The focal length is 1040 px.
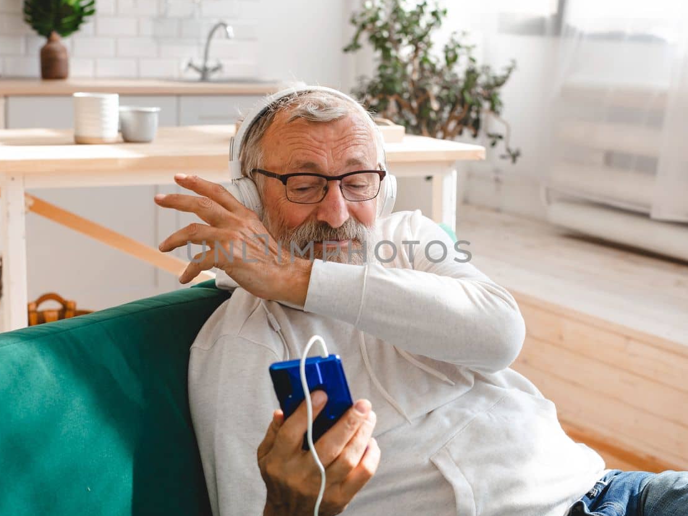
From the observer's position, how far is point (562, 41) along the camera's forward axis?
15.3ft

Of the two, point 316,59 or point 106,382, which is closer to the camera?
point 106,382

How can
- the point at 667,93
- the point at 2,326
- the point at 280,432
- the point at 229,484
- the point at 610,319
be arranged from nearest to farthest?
the point at 280,432
the point at 229,484
the point at 2,326
the point at 610,319
the point at 667,93

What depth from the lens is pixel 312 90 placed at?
180 cm

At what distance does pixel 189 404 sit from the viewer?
155 centimetres

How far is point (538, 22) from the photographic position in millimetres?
5065

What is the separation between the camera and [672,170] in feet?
13.4

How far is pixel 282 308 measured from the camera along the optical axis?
5.34ft

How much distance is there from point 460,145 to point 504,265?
127 cm

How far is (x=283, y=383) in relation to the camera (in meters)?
1.19

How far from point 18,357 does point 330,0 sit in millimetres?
4660

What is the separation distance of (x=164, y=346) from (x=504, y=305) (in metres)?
0.53

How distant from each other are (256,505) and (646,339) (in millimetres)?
2111

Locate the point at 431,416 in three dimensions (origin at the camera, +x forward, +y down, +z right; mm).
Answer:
(1583, 240, 133)

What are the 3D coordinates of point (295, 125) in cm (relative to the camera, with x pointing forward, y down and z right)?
(172, -22, -8)

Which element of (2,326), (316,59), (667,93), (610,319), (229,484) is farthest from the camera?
(316,59)

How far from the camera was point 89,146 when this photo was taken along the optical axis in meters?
2.70

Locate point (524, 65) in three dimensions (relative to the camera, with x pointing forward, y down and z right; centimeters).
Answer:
(508, -93, 88)

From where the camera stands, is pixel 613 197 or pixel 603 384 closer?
pixel 603 384

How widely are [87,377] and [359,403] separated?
0.45 metres

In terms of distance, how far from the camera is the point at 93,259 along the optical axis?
4510mm

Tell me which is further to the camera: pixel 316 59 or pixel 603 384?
pixel 316 59

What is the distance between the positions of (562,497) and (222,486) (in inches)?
20.8
